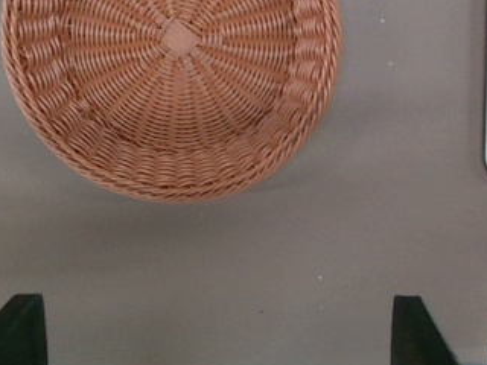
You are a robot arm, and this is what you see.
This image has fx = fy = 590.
- Which way must you shift to be aligned with the basket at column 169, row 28: left or right? Use a full sentence.
- Relative to the gripper, the basket is on the left.
- Does the robot need to move its hand up or down, as its camera sees things, to point at the basket? Use a full sentence.
- Judging by the wrist camera, the tool tip reaches alignment with the basket by moving up.
- From the tips of the fingers, how far forward along the approach axis is the basket? Use a full sentence.
- The forward offset of the basket from the gripper's fingertips along the approach axis is 0.41 m.
